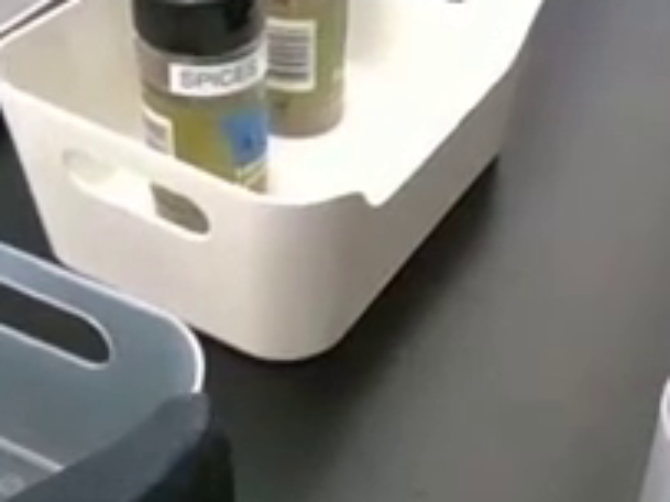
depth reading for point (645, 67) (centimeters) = 55.6
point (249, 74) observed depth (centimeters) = 38.5
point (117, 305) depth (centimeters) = 29.8
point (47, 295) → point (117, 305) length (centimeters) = 2.5
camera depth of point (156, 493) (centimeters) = 8.5
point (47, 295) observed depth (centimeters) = 31.1
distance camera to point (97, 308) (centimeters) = 30.4
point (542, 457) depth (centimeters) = 36.5
